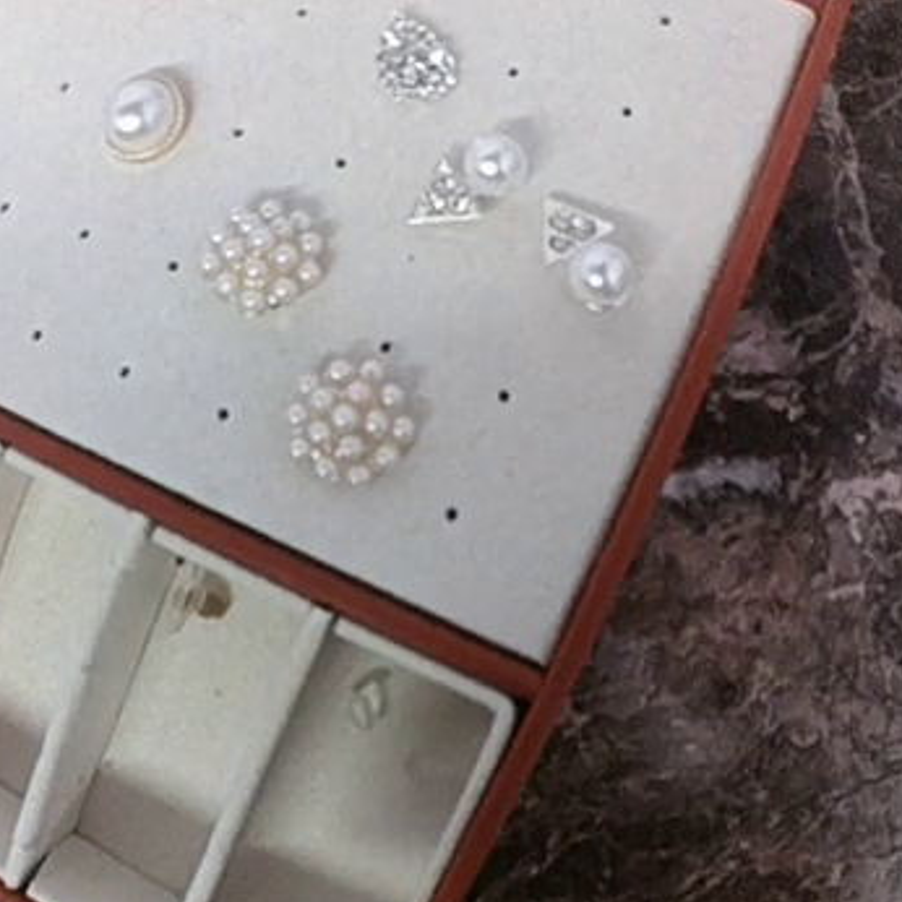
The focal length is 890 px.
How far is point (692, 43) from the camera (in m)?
0.09
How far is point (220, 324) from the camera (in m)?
0.10
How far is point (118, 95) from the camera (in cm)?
10.3
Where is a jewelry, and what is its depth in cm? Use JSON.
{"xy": [350, 423], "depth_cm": 9.4}
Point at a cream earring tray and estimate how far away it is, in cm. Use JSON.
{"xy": [202, 697], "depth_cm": 12.3}
